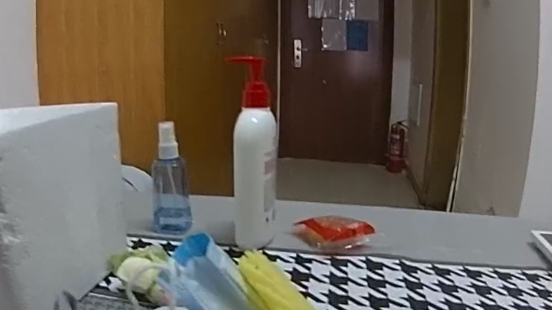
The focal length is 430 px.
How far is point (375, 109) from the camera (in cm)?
370.3
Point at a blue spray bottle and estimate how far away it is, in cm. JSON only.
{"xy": [171, 185], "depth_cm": 48.0}
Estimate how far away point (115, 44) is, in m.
1.442
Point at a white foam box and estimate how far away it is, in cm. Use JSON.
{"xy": [3, 212], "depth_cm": 25.5}
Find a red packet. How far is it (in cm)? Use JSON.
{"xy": [334, 230], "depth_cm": 44.5}
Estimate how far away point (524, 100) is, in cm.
116.9
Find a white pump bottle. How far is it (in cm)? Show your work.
Pixel: (253, 170)
Endpoints: (232, 152), (277, 151)
Size in pixels = sqrt((277 - 232)^2 + (152 - 151)^2) = 45 px
True size: about 4.5 cm
Depth = focal length * true size / size in pixels = 430 * 4.5 / 45 = 43.0 cm
